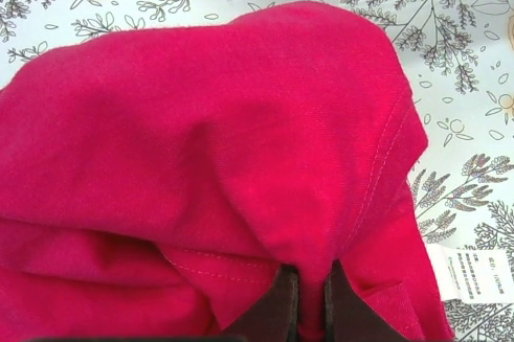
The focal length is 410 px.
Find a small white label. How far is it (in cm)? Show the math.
Location: (472, 275)
Edges: (472, 250), (472, 303)
Size in pixels = 303 − 250 = 53 px
Actual size ≈ 2.8 cm
Depth = focal length × actual size ÷ size in pixels = 410 × 2.8 ÷ 53 = 21.7 cm
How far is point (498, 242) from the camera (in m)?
0.220
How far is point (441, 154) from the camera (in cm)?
22.3
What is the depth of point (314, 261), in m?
0.124
